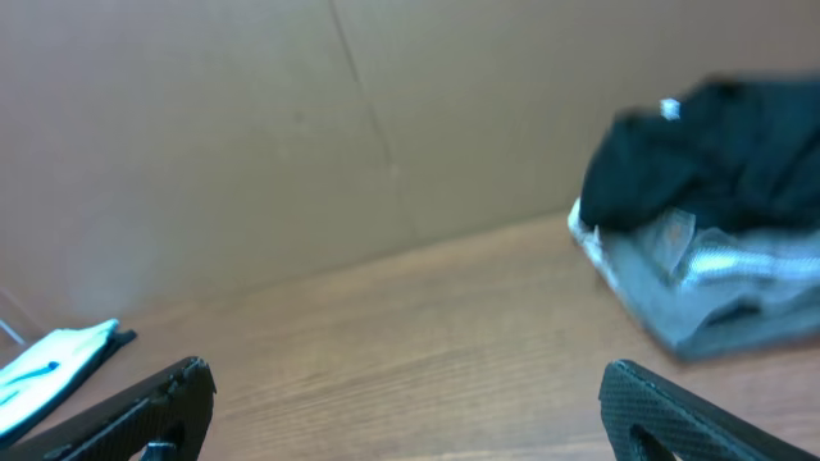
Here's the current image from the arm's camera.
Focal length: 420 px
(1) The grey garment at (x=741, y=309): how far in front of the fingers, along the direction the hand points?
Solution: ~19 centimetres.
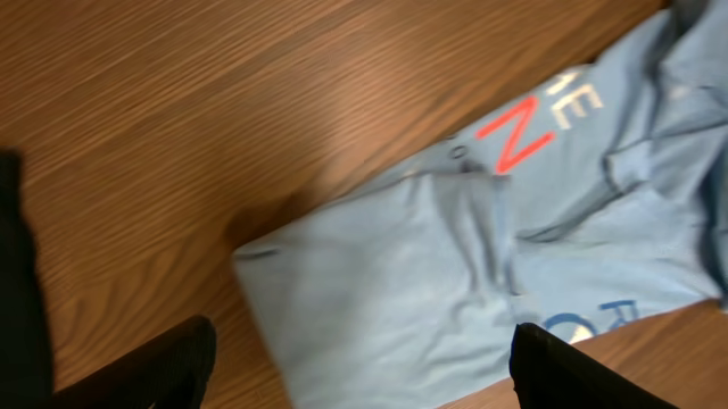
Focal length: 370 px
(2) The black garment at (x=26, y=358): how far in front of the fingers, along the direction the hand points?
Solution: ~12 centimetres.
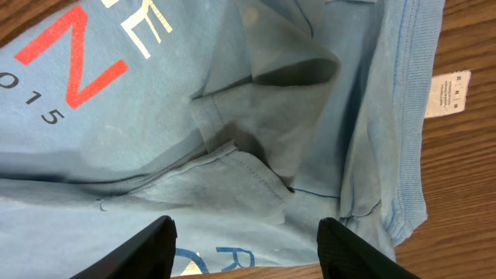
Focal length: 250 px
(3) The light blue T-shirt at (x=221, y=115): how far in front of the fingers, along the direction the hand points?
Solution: ~8 centimetres.
